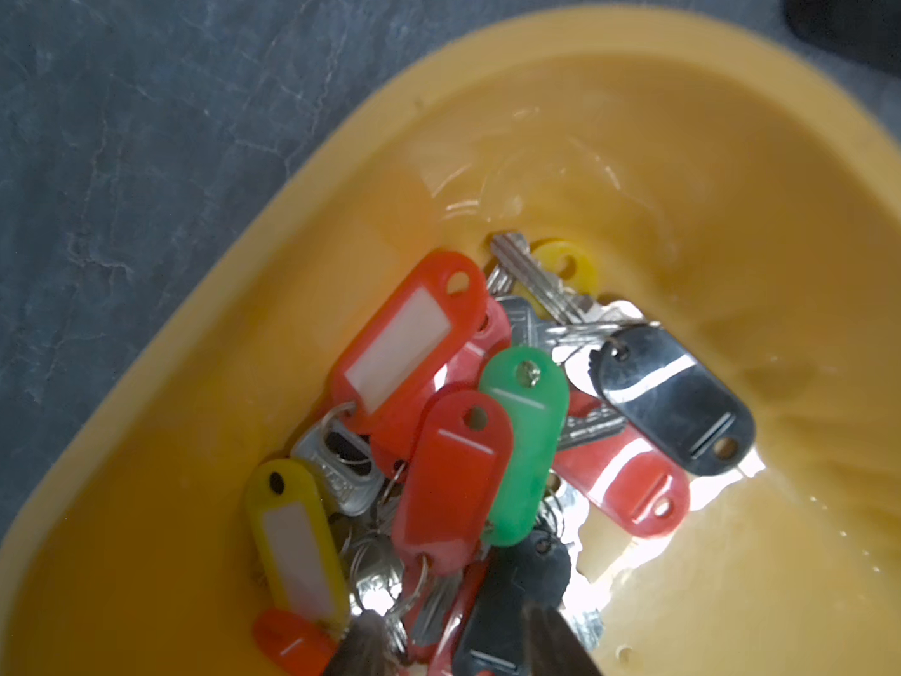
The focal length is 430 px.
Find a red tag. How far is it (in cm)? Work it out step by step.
Pixel: (623, 474)
Edge pixels: (587, 444), (680, 521)
Apparent size = sqrt((680 - 587)^2 + (521 - 444)^2) = 121 px
True size ≈ 3.2 cm
Depth = focal length * true size / apparent size = 430 * 3.2 / 121 = 11.4 cm
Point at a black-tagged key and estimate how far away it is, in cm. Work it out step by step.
Pixel: (649, 377)
Edge pixels: (608, 340), (738, 461)
Apparent size = sqrt((738 - 608)^2 + (461 - 340)^2) = 178 px
True size ≈ 4.6 cm
Depth = focal length * true size / apparent size = 430 * 4.6 / 178 = 11.1 cm
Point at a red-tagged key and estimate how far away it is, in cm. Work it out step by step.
Pixel: (463, 451)
Edge pixels: (427, 557), (482, 392)
Apparent size = sqrt((482 - 427)^2 + (557 - 392)^2) = 174 px
True size ≈ 4.3 cm
Depth = focal length * true size / apparent size = 430 * 4.3 / 174 = 10.6 cm
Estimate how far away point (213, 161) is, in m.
0.12
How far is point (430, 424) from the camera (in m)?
0.10
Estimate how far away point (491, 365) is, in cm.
10.3
